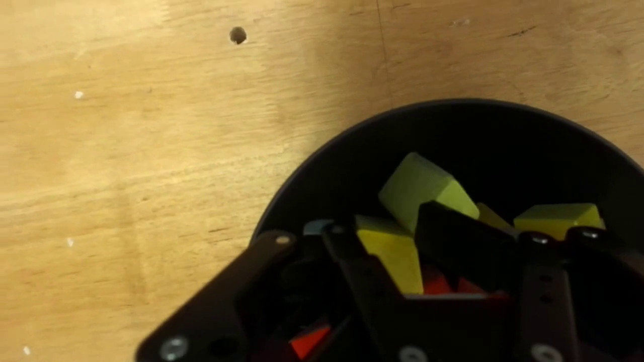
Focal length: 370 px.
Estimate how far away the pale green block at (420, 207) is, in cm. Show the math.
Actual size ~ 2.9 cm
Endpoints: (403, 226), (452, 176)
Size in the image = sqrt((452 - 403)**2 + (226 - 176)**2) = 70 px
Distance from the camera = focal length * actual size / size in the image = 370 * 2.9 / 70 = 15.3 cm
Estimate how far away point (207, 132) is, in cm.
21.3
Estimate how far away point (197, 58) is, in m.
0.213
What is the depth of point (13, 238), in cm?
22.7
